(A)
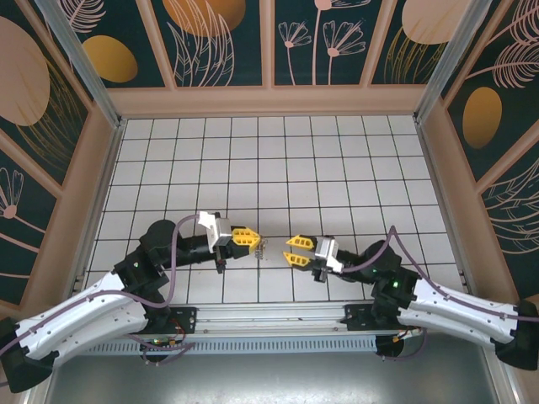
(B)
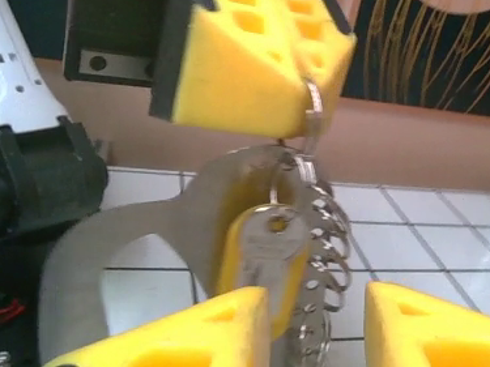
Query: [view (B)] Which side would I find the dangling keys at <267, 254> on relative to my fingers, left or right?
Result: left
